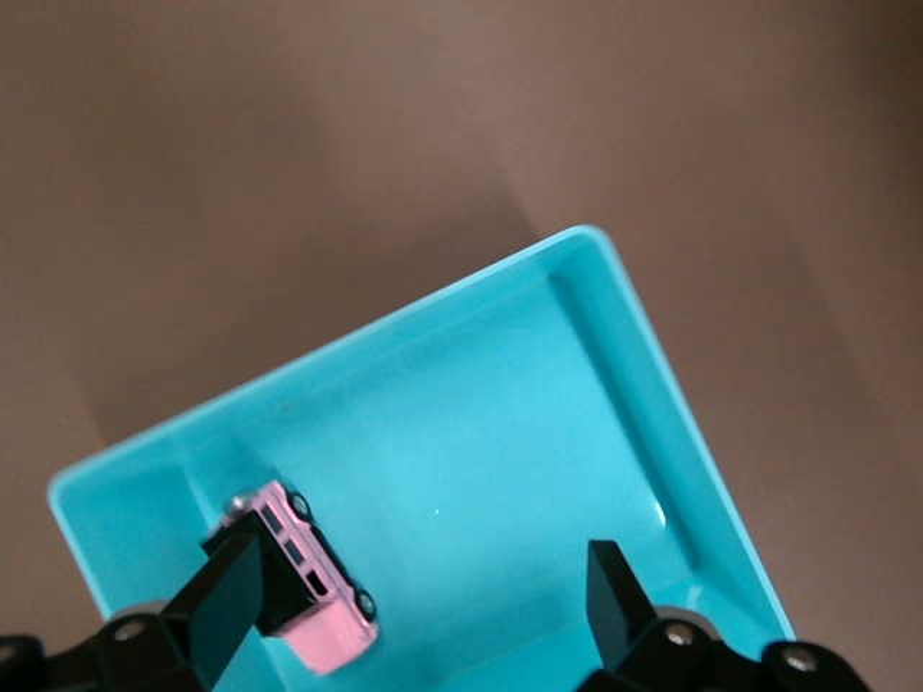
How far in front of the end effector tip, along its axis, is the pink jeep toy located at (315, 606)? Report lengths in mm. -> Approx. 137 mm
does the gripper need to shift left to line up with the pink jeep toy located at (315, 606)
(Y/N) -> Y
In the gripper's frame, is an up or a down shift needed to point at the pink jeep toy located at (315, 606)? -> Down
